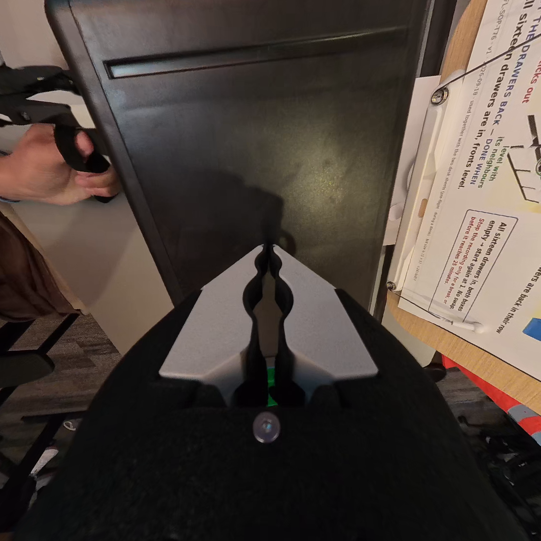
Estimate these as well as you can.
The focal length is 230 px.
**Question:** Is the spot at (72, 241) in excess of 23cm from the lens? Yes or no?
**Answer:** Yes.

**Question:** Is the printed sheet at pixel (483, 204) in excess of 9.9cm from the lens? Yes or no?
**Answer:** Yes.

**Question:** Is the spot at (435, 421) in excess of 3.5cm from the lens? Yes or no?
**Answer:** Yes.

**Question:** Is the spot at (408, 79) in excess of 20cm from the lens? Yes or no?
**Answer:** No.

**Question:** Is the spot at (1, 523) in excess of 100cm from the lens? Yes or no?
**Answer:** Yes.

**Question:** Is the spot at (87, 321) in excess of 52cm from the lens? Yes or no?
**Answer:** Yes.

